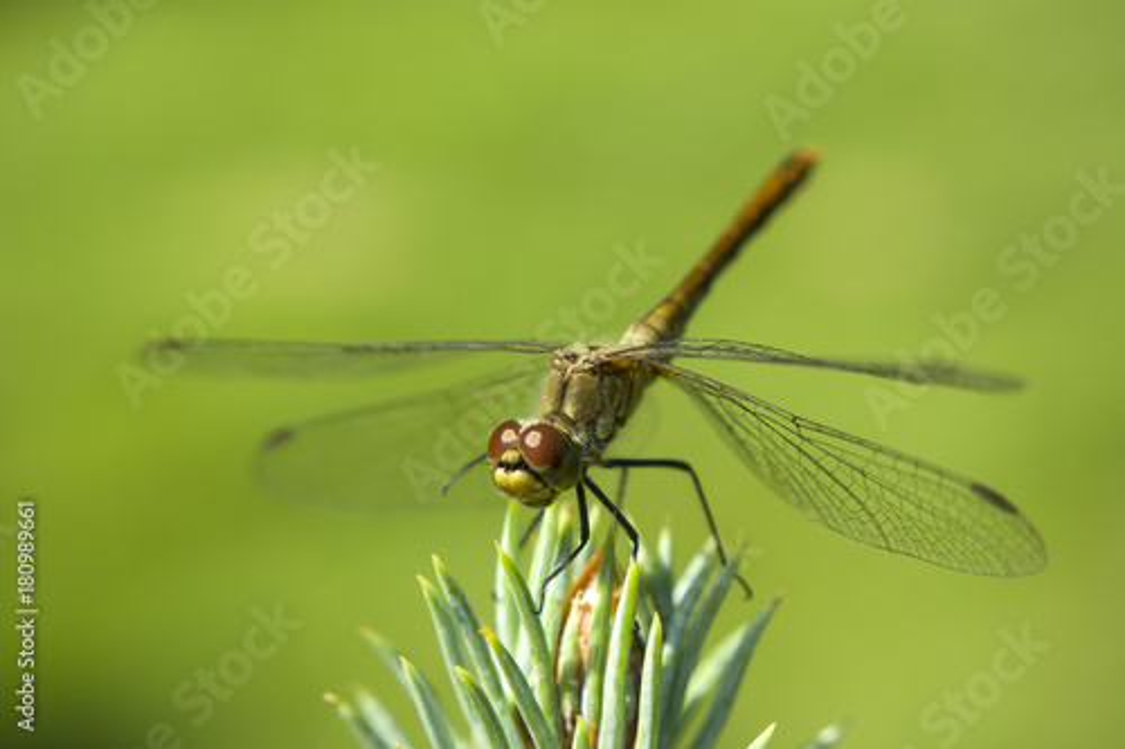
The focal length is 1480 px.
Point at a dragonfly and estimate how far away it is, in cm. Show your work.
Location: (606, 405)
Endpoints: (147, 352), (1031, 527)
Apparent span = √((1031 - 147)² + (527 - 352)²) = 901 px
Real span ≈ 5.7 cm
Distance from the camera = focal length × real span / apparent span = 1480 × 5.7 / 901 = 9.4 cm
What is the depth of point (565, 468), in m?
0.086
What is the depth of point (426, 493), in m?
0.100
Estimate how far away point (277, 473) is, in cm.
10.4
